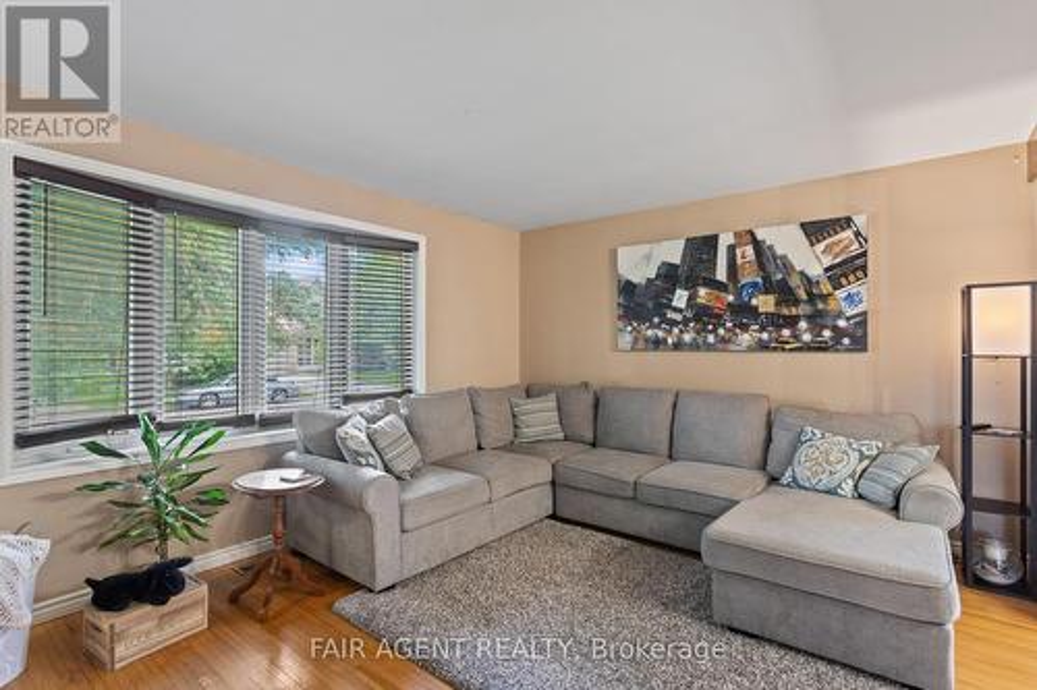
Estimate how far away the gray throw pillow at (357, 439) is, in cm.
278.1
